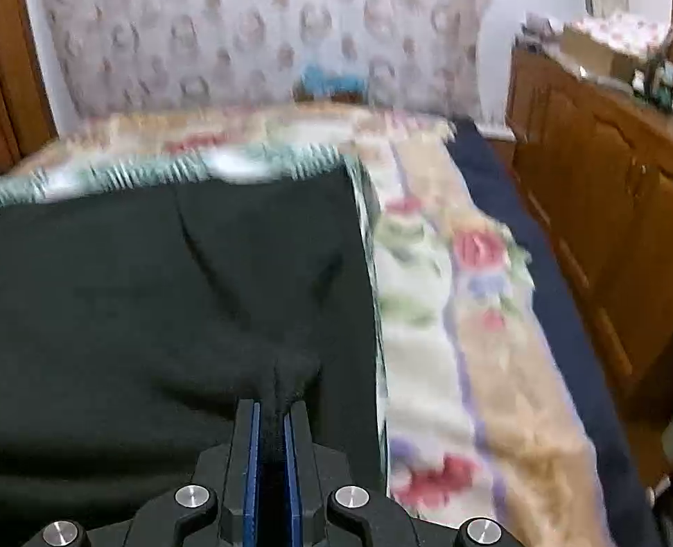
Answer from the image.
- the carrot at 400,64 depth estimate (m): No carrot in view.
- bed pixel: 468,358
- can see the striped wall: No.
- proximity winner the surface at 305,339 vs the surface at 77,71: surface at 305,339
